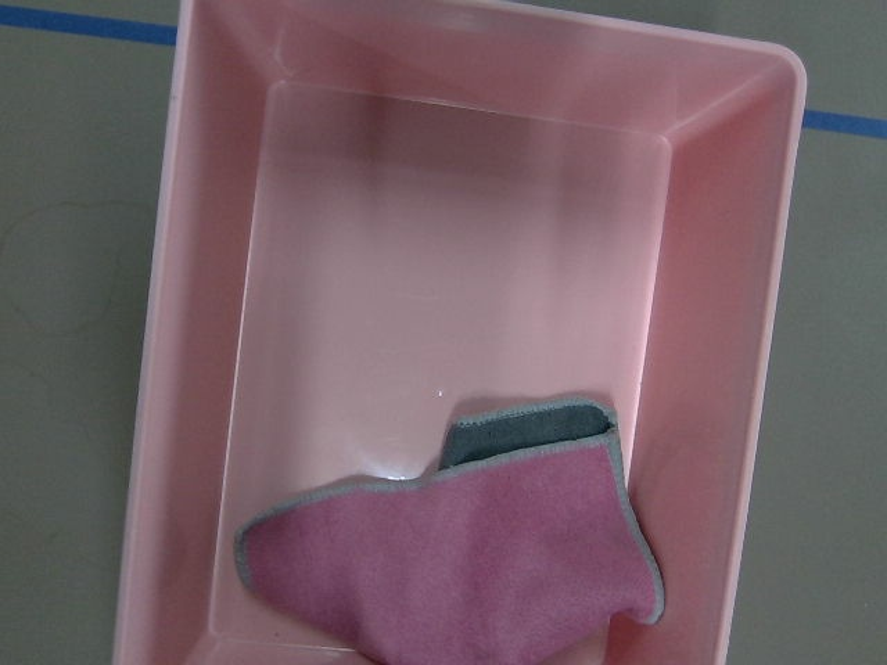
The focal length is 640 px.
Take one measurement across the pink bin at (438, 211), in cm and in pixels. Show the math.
Physical size: about 24.4 cm
Opposite edges: (149, 316), (762, 381)
Size in pixels = sqrt((762 - 149)^2 + (381 - 316)^2) = 616 px
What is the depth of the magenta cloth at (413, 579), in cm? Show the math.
Physical size: about 19.5 cm
Opposite edges: (278, 608), (640, 532)
Size in pixels = sqrt((640 - 278)^2 + (608 - 532)^2) = 370 px
Depth = focal length * physical size / size in pixels = 640 * 19.5 / 370 = 33.7 cm
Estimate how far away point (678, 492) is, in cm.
31.1
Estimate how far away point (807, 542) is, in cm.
37.4
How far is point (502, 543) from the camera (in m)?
0.330
